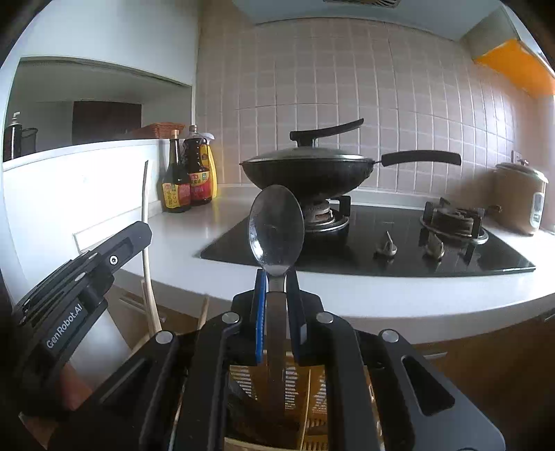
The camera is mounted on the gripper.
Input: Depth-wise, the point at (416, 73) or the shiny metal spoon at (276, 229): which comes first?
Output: the shiny metal spoon at (276, 229)
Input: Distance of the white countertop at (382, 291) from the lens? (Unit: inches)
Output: roughly 9.7 inches
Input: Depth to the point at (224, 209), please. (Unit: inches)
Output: roughly 26.1 inches
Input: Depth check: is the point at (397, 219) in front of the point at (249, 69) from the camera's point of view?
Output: yes
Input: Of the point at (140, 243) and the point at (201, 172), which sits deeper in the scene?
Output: the point at (201, 172)
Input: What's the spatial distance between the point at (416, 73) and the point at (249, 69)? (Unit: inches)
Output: roughly 25.9 inches
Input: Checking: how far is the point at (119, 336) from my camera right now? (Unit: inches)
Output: roughly 18.1 inches
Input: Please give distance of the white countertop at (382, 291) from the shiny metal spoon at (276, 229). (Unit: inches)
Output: roughly 7.8 inches
